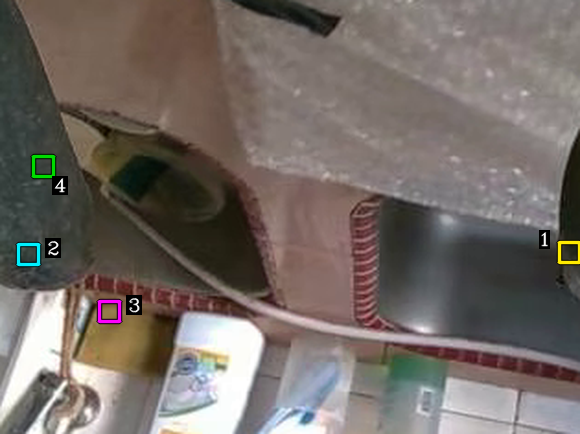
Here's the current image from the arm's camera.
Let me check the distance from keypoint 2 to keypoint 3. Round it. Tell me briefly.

The distance of keypoint 2 from keypoint 3 is about 29 in.

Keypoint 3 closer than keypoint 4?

No.

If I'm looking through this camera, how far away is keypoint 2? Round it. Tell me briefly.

Looking through the camera, keypoint 2 is about 4 in away.

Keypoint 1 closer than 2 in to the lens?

No.

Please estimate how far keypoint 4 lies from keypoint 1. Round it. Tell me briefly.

The real-world distance between keypoint 4 and keypoint 1 is approximately 3 in.

